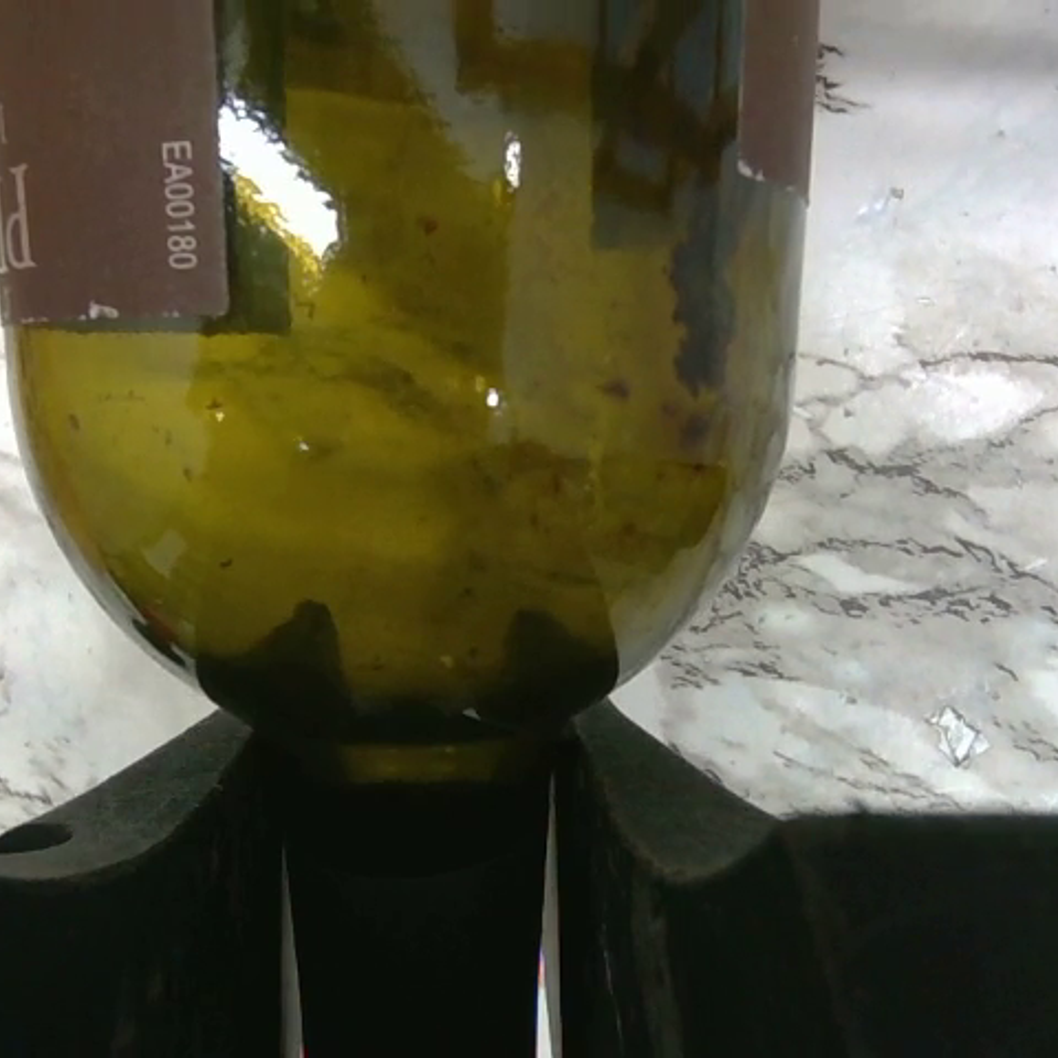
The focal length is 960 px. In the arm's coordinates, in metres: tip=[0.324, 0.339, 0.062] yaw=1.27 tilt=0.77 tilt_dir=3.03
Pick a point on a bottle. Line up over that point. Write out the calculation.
Bottle: pixel (395, 225)
Spot straight below the gripper: (481, 604)
Gap right in the image: about 0.012 m (measured in the arm's xy plane; from this camera angle, the point appears left of the landing spot)
Gap up in the image: about 0.052 m
Image right, in the arm's axes = (cos(yaw), sin(yaw)) = (cos(1.27), sin(1.27)) = (0.296, 0.955)
Image up, in the arm's axes = (-sin(yaw), cos(yaw)) = (-0.955, 0.296)
Move = gap right * image right + gap up * image up = 0.012 * (0.296, 0.955) + 0.052 * (-0.955, 0.296) = (-0.046, 0.027) m
Goal = tip + move = (0.324, 0.339) + (-0.046, 0.027) = (0.278, 0.366) m
Length of the move = sqrt((-0.046)^2 + 0.027^2) = 0.053 m
Lined up before the move (within 0.02 m)? 0.053 >= 0.02, so no
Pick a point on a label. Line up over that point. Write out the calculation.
Label: pixel (95, 67)
Spot straight below the gripper: (481, 604)
Gap right in the image: about -0.013 m
Gap up in the image: about 0.065 m
Image right, in the arm's axes = (cos(yaw), sin(yaw)) = (cos(1.27), sin(1.27)) = (0.296, 0.955)
Image up, in the arm's axes = (-sin(yaw), cos(yaw)) = (-0.955, 0.296)
Move = gap right * image right + gap up * image up = -0.013 * (0.296, 0.955) + 0.065 * (-0.955, 0.296) = (-0.066, 0.007) m
Goal = tip + move = (0.324, 0.339) + (-0.066, 0.007) = (0.258, 0.346) m
Length of the move = sqrt((-0.066)^2 + 0.007^2) = 0.066 m
Lined up before the move (within 0.02 m)? 0.066 >= 0.02, so no
